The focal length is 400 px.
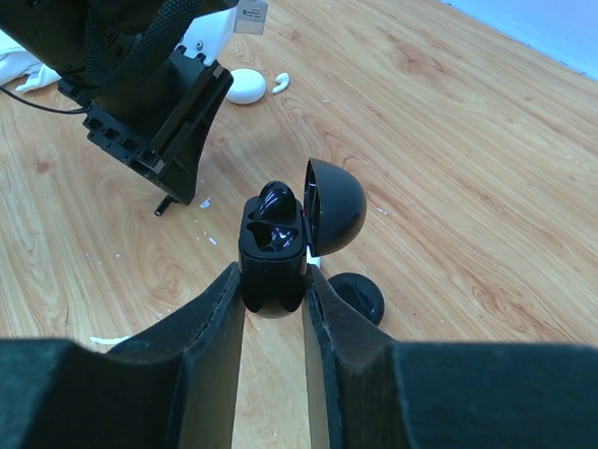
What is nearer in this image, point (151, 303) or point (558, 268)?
point (151, 303)

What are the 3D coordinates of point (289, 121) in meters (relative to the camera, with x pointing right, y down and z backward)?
(-0.010, -0.112, -0.427)

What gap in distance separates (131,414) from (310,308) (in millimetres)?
59

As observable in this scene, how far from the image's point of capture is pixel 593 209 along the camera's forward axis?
0.363 metres

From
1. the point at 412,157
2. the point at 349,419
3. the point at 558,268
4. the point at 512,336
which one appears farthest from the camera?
the point at 412,157

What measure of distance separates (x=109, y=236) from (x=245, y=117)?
0.190 meters

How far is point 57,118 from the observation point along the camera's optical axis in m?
0.424

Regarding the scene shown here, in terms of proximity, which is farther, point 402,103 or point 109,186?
point 402,103

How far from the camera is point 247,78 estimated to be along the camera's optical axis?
43.9 centimetres

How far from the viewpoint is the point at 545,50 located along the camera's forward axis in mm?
542

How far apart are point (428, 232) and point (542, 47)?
0.390 metres

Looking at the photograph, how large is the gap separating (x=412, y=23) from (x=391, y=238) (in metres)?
0.375

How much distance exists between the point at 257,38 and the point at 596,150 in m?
0.421

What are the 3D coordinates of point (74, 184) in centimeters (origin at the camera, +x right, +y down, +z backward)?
(-21.3, -3.8, -36.8)

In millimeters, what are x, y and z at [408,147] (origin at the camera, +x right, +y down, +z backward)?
(112, -79, -406)

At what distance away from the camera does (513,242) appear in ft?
1.115

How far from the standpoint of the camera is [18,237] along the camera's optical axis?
332 mm

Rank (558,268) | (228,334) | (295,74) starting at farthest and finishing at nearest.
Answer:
(295,74) → (558,268) → (228,334)

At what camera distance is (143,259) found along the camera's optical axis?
1.058 ft

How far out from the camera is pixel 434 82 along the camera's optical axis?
1.557 ft

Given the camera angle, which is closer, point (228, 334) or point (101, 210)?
point (228, 334)

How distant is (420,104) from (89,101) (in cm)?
34.0

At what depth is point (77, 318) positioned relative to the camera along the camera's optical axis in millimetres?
291
